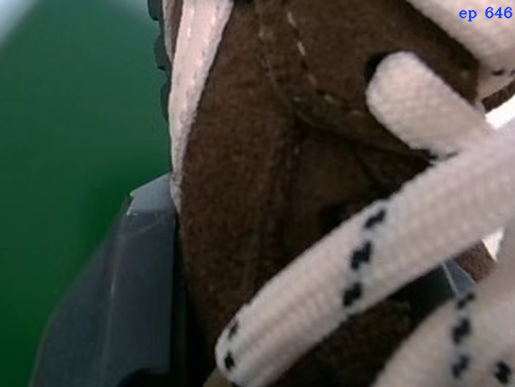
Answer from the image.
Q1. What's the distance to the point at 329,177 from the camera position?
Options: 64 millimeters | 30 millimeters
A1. 64 millimeters

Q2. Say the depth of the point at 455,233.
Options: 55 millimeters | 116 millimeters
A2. 55 millimeters

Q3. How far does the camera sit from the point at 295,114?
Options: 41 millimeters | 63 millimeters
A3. 63 millimeters

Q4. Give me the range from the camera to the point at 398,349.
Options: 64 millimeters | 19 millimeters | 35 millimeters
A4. 64 millimeters

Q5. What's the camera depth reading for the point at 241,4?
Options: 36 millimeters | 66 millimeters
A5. 66 millimeters

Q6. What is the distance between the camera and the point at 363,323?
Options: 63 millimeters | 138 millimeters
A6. 63 millimeters

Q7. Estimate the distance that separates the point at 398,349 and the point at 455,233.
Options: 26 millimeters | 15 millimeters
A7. 15 millimeters

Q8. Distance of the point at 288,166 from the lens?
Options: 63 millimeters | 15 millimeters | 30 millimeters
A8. 63 millimeters

